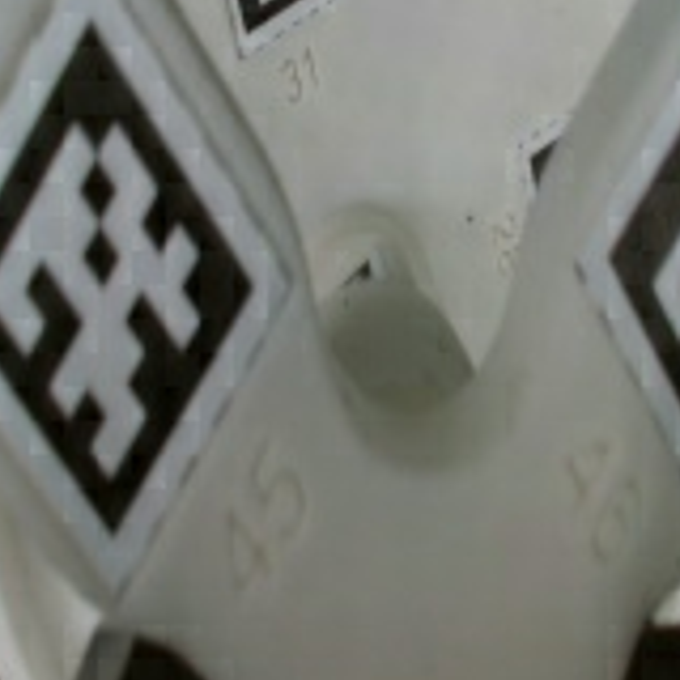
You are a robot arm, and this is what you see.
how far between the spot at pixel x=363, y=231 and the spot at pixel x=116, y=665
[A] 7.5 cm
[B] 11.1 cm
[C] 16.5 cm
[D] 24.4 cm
B

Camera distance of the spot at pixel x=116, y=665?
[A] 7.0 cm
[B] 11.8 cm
A

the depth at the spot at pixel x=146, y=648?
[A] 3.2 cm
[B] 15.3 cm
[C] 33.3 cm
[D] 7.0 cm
D

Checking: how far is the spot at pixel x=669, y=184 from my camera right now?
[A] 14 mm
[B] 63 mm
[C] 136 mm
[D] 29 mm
B

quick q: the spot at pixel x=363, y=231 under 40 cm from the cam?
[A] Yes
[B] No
A

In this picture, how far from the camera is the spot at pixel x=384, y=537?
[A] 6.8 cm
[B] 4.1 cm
A

